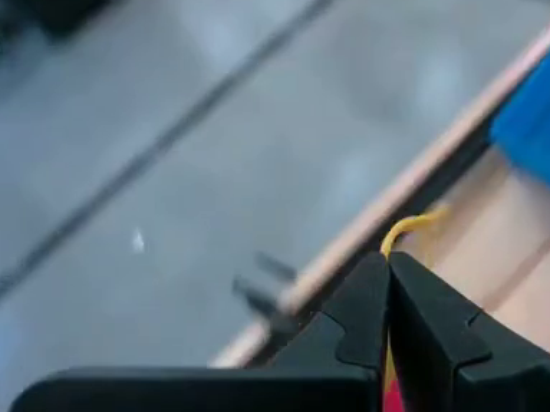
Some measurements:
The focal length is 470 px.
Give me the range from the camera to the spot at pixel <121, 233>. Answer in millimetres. The camera is 1759 millimetres from the spot at pixel <121, 233>.
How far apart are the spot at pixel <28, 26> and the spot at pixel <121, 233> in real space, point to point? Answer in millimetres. About 1678 millimetres apart.
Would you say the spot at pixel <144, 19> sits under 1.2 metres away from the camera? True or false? false
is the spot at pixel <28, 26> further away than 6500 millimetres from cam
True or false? false
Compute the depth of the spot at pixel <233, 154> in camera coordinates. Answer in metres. 1.722 metres or so.
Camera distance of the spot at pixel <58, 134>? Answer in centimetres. Roughly 218.3 centimetres.
